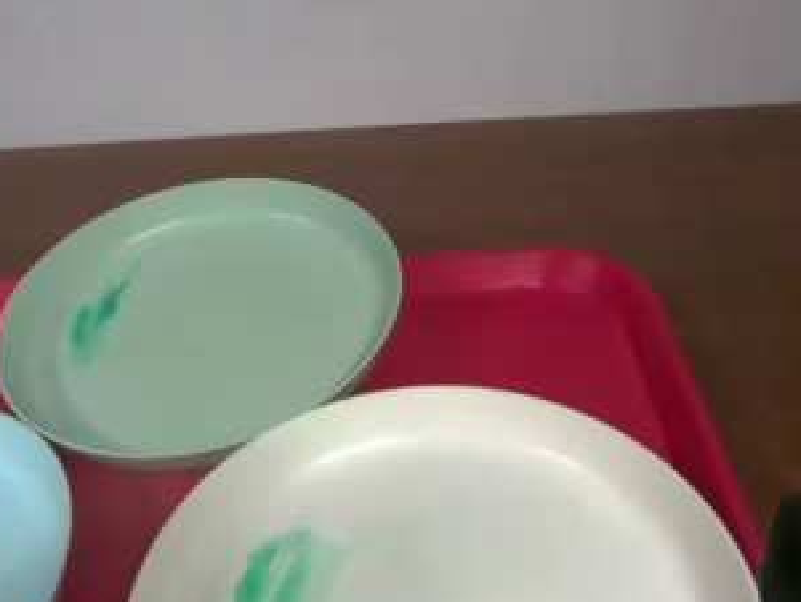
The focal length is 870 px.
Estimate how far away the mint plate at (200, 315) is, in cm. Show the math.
Physical size ~ 18.5 cm
Edges: (16, 413), (375, 221)
Size in pixels = sqrt((375 - 16)**2 + (413 - 221)**2) = 407 px
Depth = focal length * physical size / size in pixels = 870 * 18.5 / 407 = 39.5 cm
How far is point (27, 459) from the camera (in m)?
0.326
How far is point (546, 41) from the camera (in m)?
0.568
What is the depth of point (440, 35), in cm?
57.3
